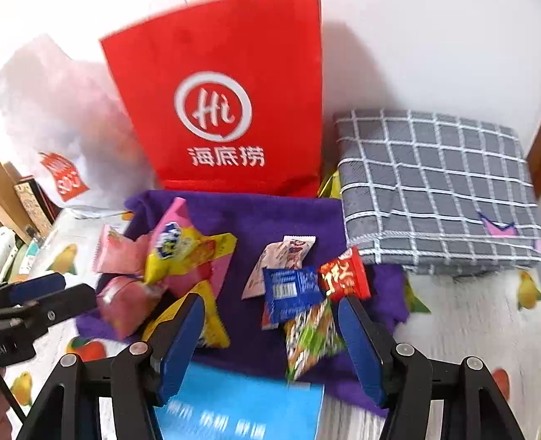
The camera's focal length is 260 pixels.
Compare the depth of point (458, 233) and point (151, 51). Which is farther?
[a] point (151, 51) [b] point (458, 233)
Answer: b
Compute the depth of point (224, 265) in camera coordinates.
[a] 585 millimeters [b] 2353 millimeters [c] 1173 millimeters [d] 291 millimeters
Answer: d
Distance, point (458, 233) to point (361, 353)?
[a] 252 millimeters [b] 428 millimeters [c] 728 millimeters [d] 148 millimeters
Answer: a
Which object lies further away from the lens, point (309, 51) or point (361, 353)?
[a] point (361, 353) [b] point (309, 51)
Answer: b
